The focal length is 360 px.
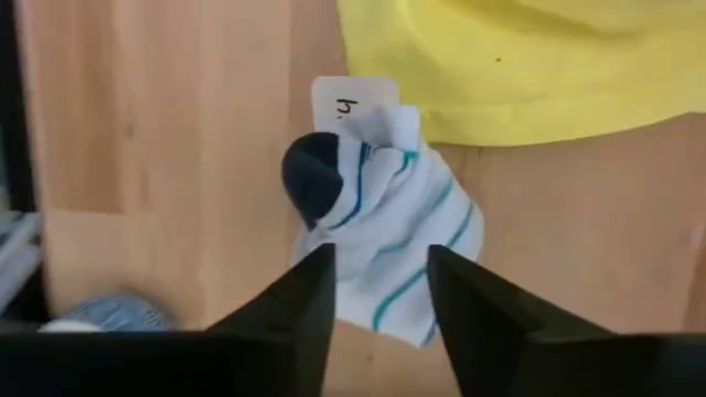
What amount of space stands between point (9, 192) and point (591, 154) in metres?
0.287

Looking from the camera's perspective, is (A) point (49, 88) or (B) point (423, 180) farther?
(A) point (49, 88)

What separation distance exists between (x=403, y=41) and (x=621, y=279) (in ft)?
0.462

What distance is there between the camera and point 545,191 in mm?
157

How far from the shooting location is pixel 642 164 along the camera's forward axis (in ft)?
0.487

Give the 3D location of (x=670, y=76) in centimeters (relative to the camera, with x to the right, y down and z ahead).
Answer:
(12.2, -4.8, 13.7)

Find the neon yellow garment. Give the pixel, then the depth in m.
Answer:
[519, 66], 0.137 m

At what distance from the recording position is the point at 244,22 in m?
0.161

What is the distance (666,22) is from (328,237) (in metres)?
0.145

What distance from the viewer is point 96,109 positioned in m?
0.181

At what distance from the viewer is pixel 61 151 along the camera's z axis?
0.619ft

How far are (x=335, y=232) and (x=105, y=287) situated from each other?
16.8 centimetres

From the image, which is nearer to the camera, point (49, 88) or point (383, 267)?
point (383, 267)

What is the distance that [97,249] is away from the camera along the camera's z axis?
198mm

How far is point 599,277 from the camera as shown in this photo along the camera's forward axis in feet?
0.524

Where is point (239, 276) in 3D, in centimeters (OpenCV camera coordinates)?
(-6.0, 3.9, 18.6)

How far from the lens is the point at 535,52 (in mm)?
137
